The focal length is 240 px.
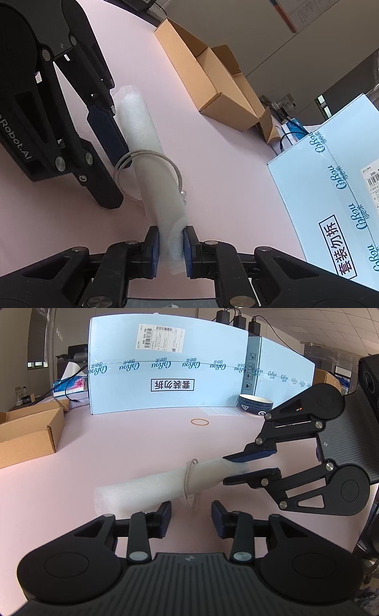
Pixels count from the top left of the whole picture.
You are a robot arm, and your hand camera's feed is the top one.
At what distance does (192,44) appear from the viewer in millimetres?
602

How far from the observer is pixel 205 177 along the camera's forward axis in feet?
0.988

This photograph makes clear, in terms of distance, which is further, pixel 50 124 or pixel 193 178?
pixel 193 178

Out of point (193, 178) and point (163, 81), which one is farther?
point (163, 81)

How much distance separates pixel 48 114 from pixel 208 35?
186.2 cm

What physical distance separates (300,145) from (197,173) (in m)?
0.301

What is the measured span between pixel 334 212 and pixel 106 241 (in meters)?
0.416

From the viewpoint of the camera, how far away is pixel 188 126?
0.349m

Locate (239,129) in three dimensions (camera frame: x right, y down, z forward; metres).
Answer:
(0.106, -0.054, 0.512)

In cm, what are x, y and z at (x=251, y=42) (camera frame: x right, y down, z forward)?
(54.2, -96.0, 188.0)

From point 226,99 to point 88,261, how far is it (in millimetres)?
368

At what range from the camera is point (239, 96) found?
1.798 feet

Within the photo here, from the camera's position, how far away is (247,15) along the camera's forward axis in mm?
1644

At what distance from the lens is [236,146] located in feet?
1.472

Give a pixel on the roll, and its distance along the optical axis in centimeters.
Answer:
(153, 184), 15.2 centimeters

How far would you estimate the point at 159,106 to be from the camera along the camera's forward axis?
12.71 inches

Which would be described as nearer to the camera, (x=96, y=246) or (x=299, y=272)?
(x=299, y=272)

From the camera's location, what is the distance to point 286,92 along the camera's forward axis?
2.583 metres
